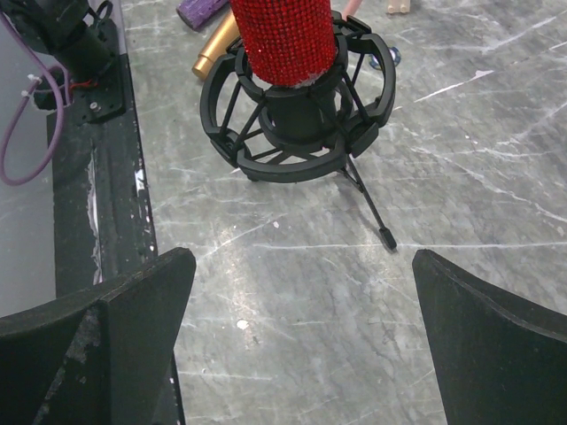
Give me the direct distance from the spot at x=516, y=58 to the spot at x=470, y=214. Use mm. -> About 212 mm.
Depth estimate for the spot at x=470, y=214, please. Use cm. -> About 36.5 cm.
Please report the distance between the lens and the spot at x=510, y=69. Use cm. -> About 42.2 cm.
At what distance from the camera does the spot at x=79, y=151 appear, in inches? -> About 20.5 in.
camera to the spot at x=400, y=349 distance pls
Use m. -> About 0.333 m.
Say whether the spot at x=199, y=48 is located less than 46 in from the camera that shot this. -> Yes.
